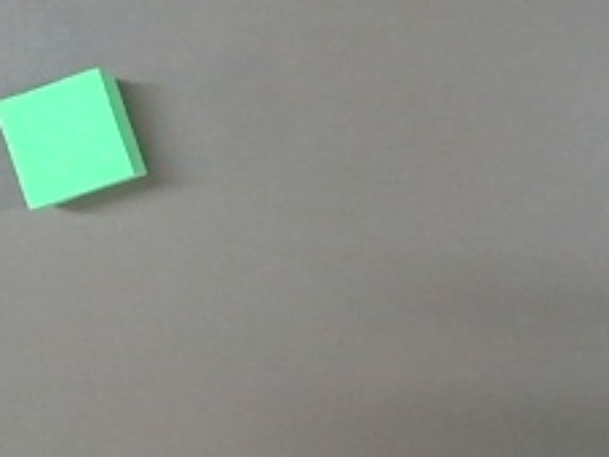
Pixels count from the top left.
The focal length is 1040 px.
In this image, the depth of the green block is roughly 22 inches.
